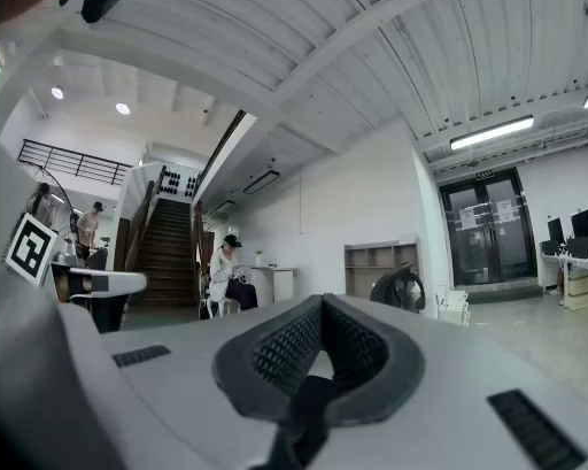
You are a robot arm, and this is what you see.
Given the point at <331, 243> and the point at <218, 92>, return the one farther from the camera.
The point at <331, 243> is farther.
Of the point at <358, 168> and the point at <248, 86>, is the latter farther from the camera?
No.
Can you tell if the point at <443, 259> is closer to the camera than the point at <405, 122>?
No.
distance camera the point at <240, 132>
Approximately 2.07m.
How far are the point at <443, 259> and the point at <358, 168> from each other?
I get 1.83m.
